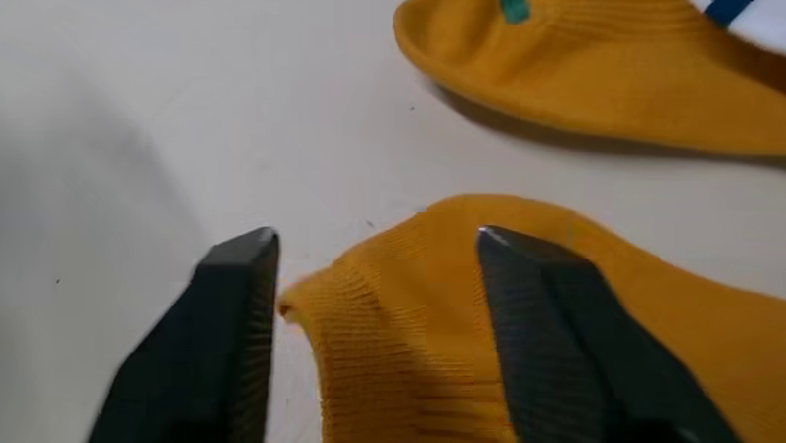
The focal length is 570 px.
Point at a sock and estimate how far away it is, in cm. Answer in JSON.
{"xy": [588, 43], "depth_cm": 16.8}
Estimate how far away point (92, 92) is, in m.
0.248
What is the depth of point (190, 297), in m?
0.073
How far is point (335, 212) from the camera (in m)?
0.169
